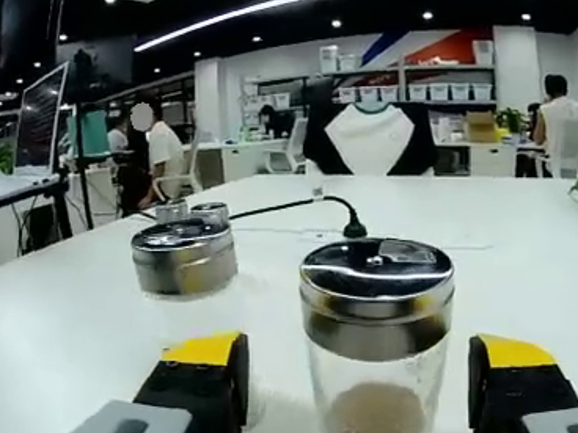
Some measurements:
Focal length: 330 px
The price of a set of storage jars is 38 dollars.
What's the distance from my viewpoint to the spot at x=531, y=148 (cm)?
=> about 210.5 centimetres
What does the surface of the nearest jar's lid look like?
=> The lid is shiny and metallic, with reflections across its top.
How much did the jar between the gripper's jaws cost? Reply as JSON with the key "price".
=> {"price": "can't tell from the photo"}
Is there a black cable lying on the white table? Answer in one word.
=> Yes
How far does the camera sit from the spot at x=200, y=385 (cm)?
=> about 7.6 centimetres
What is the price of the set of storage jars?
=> The set of storage jars costs 38 dollars.
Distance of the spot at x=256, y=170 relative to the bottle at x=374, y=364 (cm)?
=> about 355.0 centimetres
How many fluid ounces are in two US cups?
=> There are 16 US fluid ounces in two US cups.
